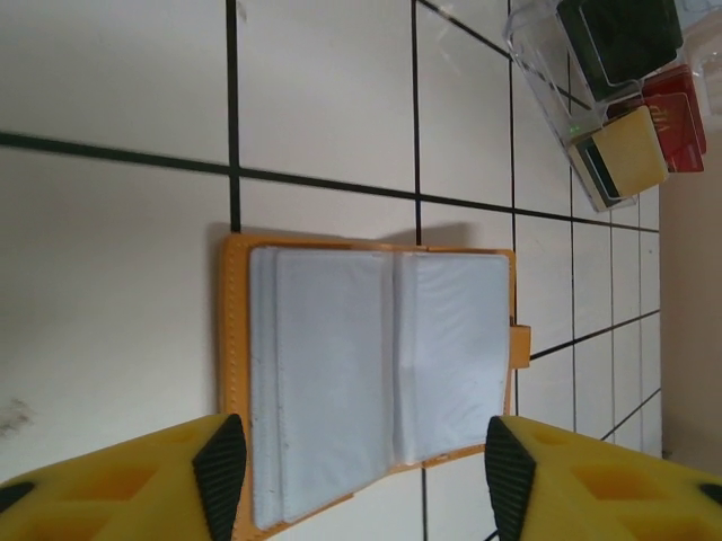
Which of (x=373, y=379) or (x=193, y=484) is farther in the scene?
(x=373, y=379)

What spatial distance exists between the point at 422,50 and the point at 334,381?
6.60 inches

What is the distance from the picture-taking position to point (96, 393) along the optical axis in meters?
0.122

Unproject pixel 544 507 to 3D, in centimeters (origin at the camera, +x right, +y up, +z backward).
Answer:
(2.7, -3.5, -6.5)

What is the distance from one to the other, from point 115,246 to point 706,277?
68.6cm

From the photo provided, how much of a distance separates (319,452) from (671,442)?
65.1 centimetres

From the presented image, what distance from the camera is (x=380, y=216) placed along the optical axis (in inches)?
7.93

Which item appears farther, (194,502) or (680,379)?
(680,379)

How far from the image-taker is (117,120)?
126 millimetres

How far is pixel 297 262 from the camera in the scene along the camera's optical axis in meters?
0.157

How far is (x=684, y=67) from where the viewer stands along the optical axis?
0.305m

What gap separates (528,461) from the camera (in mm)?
71

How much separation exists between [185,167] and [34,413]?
0.260ft

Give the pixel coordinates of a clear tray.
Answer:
(530, 56)

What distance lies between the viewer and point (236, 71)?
151 mm

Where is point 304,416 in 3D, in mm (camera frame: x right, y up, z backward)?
(-19, -51, -158)

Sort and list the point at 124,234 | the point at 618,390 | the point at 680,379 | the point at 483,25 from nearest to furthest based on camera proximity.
the point at 124,234
the point at 483,25
the point at 618,390
the point at 680,379

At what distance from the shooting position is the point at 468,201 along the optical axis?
0.826 feet
